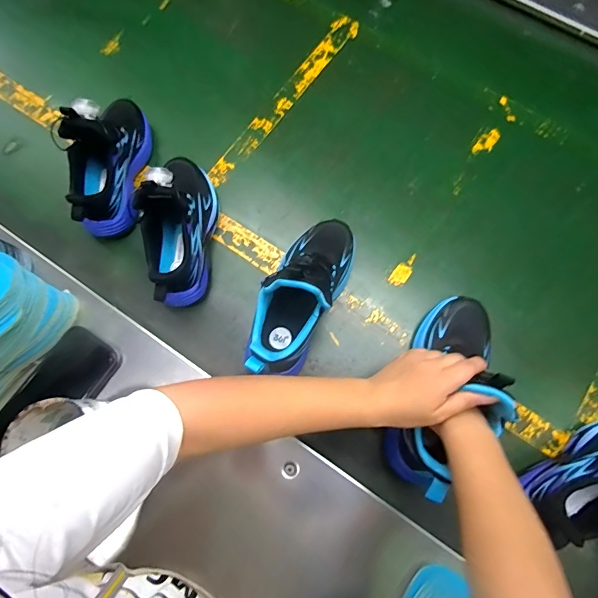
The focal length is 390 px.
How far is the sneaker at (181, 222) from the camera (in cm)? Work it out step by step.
Opposite edges: (168, 160), (197, 303)
Physical size parallel to the image plane ~ 18.7 cm
Size in pixels = sqrt((197 - 168)**2 + (303 - 160)**2) = 146 px
Depth = focal length * physical size / size in pixels = 390 * 18.7 / 146 = 50.0 cm
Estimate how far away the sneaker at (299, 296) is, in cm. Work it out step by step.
Opposite edges: (337, 220), (256, 374)
Physical size parallel to the image plane ~ 20.9 cm
Size in pixels = sqrt((337 - 256)**2 + (374 - 220)**2) = 174 px
Depth = focal length * physical size / size in pixels = 390 * 20.9 / 174 = 46.8 cm
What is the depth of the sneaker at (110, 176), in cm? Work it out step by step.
Opposite edges: (117, 99), (117, 239)
Physical size parallel to the image plane ~ 18.8 cm
Size in pixels = 239 - 99 = 140 px
Depth = focal length * physical size / size in pixels = 390 * 18.8 / 140 = 52.4 cm
